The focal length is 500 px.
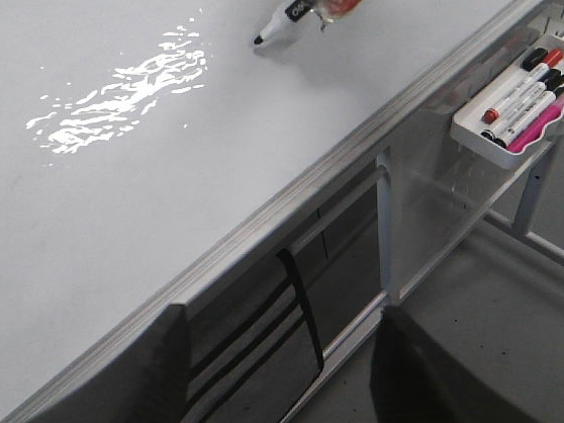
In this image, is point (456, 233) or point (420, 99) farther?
point (456, 233)

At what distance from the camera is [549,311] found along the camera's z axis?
113.5 centimetres

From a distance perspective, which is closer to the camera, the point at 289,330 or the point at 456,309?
the point at 289,330

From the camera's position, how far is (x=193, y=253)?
0.33m

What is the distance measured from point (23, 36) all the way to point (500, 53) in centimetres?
49.0

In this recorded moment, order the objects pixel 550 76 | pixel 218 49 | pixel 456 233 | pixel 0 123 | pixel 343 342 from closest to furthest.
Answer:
pixel 0 123 → pixel 218 49 → pixel 550 76 → pixel 343 342 → pixel 456 233

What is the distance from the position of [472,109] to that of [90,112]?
0.43 metres

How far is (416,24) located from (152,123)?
0.739 feet

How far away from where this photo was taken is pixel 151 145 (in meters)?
0.31

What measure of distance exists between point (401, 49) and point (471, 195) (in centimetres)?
42.9

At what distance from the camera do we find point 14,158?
274 mm

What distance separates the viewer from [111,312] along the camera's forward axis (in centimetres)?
30.6

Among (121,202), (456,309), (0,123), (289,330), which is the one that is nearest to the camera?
(0,123)

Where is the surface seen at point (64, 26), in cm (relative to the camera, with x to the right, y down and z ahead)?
(-12.3, -10.4, 28.1)

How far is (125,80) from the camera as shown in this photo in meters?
0.30

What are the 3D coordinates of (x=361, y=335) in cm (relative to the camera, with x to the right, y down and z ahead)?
(11.4, 17.7, 72.0)

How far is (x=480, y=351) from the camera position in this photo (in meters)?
1.11

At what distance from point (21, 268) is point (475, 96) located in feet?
1.62

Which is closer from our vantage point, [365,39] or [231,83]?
[231,83]

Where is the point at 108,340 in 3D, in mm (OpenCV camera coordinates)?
(-105, 78, 307)

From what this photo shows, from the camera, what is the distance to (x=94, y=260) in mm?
298

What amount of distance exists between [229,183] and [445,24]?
0.742 feet

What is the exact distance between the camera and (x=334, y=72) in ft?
1.19
